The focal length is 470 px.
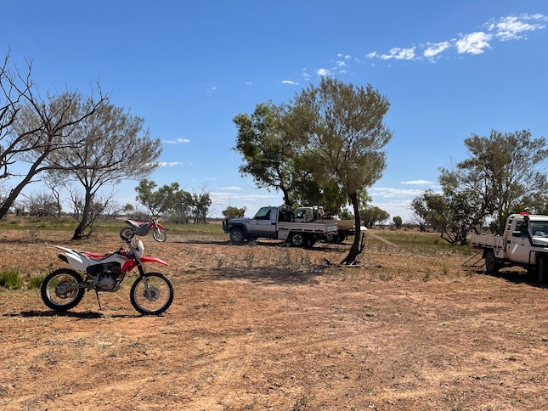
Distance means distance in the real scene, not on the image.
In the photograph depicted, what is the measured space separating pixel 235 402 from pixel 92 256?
4341 mm

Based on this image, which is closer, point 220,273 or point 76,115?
point 220,273

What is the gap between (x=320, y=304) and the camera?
8.65 m

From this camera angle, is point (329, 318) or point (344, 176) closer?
point (329, 318)

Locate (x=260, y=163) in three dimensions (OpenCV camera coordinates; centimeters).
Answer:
(-88, -273, 3066)

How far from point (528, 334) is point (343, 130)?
31.3ft

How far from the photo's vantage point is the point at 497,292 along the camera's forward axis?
10.8 meters

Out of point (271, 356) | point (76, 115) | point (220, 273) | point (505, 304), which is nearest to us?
point (271, 356)

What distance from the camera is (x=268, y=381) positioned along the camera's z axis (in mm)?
4495

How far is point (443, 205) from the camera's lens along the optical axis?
31197 millimetres

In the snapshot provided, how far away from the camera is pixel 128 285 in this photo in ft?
32.7

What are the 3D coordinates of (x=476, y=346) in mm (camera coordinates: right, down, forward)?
(2547, 1771, 5961)

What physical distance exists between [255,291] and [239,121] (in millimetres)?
22435

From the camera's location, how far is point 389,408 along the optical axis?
3.91 m

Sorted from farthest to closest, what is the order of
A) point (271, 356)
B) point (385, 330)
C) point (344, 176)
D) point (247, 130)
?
point (247, 130)
point (344, 176)
point (385, 330)
point (271, 356)

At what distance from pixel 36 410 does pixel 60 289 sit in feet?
12.6

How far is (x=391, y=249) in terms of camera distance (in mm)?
23845

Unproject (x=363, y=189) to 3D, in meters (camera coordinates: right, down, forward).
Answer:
(3.07, -0.54, 16.29)

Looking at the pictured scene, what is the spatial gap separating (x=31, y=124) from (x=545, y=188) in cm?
3001

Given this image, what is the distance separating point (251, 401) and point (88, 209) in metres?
20.1

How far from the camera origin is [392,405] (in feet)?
13.0

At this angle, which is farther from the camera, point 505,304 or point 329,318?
point 505,304

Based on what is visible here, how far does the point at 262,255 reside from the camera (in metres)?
17.9
